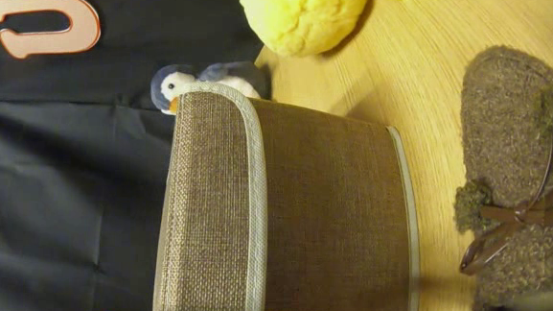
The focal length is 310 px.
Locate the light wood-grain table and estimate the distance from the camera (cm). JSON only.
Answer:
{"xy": [426, 62], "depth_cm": 23.7}

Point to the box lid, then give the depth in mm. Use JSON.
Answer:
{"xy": [207, 264], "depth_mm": 127}

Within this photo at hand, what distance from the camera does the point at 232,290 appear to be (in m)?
0.125

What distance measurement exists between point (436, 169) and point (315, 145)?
97mm

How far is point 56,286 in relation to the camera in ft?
2.068

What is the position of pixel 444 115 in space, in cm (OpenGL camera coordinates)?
(13.1, 3.7, -21.6)

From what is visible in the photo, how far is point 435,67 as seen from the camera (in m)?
0.225

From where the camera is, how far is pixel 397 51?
0.273m

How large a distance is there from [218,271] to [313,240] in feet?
0.238

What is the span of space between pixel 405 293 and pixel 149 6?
722mm

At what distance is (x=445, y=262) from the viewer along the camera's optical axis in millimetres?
184

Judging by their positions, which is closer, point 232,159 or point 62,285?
point 232,159

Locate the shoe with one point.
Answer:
(531, 168)

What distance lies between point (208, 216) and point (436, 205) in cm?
16.8

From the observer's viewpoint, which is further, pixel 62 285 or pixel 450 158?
pixel 62 285

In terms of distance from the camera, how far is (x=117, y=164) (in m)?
0.908

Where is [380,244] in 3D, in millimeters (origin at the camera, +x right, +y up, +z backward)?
(74, -66, -202)

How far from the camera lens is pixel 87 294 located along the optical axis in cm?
65.7

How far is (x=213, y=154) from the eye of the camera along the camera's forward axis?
0.152 metres

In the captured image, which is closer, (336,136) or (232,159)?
(232,159)
